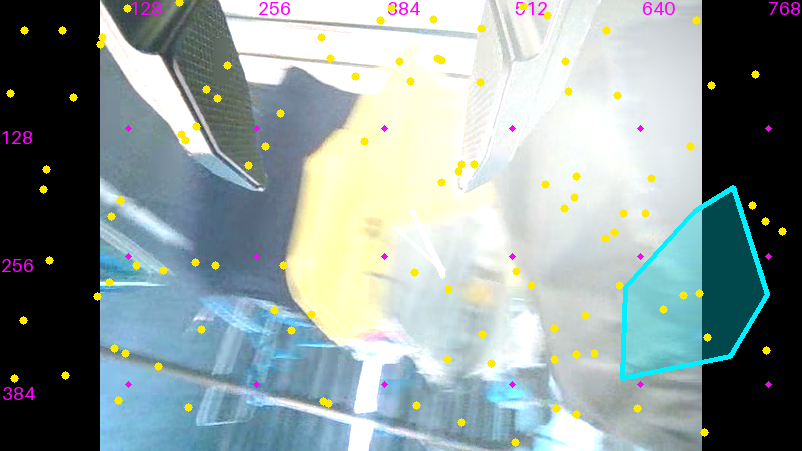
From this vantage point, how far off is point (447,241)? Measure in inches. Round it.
Maybe 22 inches.
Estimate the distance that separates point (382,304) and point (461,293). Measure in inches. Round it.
The distance is about 5 inches.
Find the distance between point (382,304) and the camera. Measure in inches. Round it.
It's roughly 19 inches from the lens.
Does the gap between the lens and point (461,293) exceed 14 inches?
yep
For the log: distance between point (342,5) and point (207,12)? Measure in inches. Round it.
I'd say 37 inches.
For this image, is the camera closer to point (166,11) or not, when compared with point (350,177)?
yep
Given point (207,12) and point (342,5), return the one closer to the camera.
Point (207,12), it seems.
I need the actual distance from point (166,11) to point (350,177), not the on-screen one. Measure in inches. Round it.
About 18 inches, straight-line.
